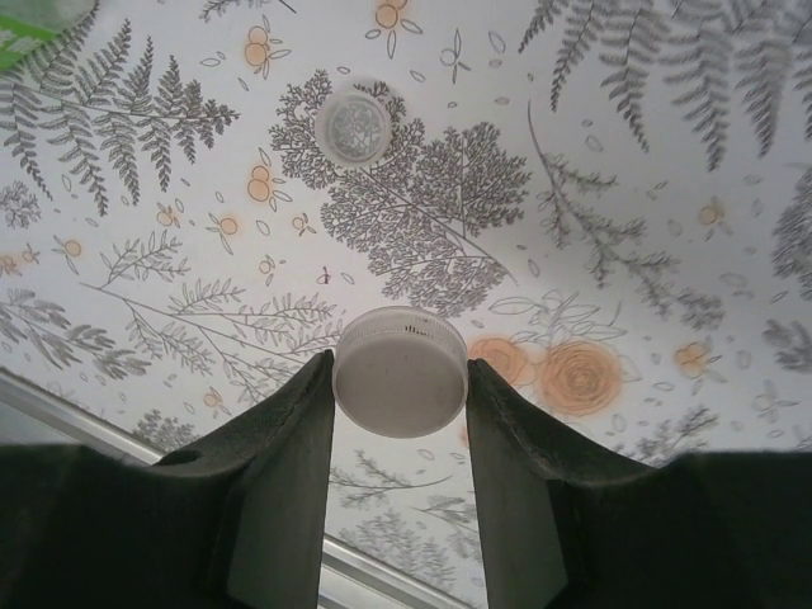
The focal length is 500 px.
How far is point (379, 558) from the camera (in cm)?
28.4
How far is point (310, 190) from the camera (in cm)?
23.6
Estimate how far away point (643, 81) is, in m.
0.206
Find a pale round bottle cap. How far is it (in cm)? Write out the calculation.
Location: (401, 358)
Edges: (400, 307), (400, 437)
Size in the image = 437 - 307 = 130 px
Physical size ≈ 3.9 cm
Depth = focal length × physical size / size in the image = 500 × 3.9 / 130 = 15.0 cm
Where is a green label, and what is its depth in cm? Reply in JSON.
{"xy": [20, 37], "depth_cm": 21.3}
